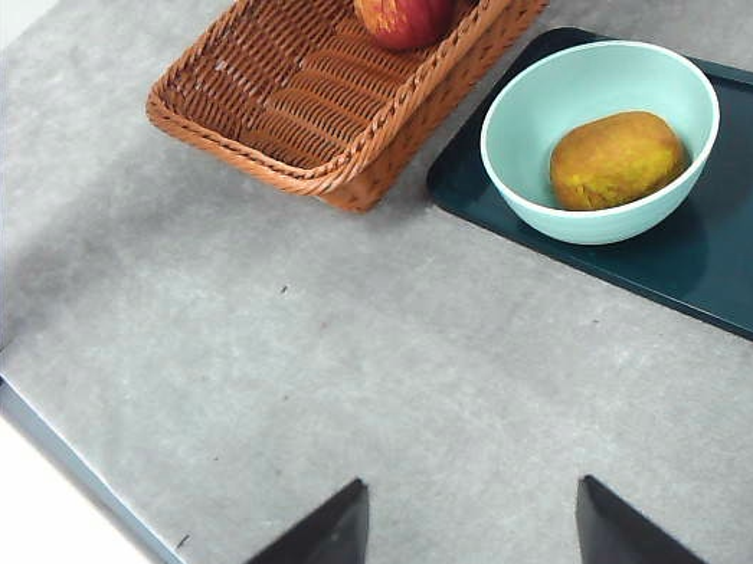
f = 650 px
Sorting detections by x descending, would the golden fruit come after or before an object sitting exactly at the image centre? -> Before
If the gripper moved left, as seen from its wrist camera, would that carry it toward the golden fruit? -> No
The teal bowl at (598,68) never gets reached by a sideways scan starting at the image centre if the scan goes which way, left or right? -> Left
